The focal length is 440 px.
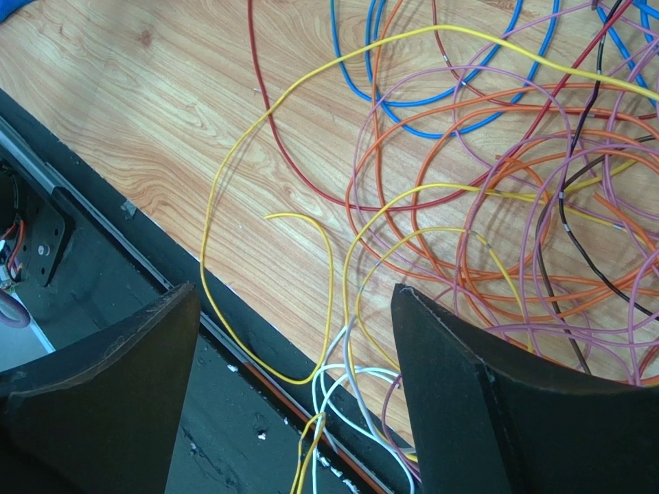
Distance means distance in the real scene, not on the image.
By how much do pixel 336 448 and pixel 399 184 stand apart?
0.485 feet

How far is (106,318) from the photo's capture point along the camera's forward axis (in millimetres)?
339

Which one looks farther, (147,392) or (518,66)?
(518,66)

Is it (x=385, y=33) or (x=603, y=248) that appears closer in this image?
(x=603, y=248)

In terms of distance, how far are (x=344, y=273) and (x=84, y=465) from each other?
175mm

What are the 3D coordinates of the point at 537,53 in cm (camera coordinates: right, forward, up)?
(9.0, 19.8, 8.4)

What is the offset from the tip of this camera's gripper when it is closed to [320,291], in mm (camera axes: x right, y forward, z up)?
(7, 100, -8)

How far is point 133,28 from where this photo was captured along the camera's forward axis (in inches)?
13.33

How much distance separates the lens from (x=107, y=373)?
0.08m

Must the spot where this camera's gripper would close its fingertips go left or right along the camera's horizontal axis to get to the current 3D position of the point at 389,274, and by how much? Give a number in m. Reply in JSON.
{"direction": "right", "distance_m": 0.043}

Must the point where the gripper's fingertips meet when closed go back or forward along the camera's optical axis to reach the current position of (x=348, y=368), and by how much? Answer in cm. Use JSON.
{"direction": "forward", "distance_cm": 8.6}

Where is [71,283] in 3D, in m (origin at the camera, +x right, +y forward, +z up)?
(-0.223, 0.365, -0.031)

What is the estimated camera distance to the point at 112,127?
34.9 cm

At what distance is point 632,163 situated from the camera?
178 millimetres

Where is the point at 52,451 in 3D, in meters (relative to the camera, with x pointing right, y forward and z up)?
(-0.039, 0.060, -0.029)

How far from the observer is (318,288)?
0.817 ft

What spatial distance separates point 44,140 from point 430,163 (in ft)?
1.33

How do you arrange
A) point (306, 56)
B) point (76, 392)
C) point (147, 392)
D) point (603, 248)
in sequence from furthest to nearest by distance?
point (306, 56), point (603, 248), point (147, 392), point (76, 392)

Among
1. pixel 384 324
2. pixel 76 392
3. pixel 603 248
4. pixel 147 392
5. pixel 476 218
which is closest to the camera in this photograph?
pixel 76 392

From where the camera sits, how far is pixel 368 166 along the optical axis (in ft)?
0.77

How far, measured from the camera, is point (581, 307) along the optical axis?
0.599 ft

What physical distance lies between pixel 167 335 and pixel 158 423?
0.070 feet

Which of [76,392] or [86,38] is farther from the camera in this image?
[86,38]

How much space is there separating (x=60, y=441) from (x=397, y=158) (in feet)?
0.64

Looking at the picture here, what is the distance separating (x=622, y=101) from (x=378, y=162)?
0.10m

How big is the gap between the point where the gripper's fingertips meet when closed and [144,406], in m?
0.06

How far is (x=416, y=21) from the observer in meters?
0.23
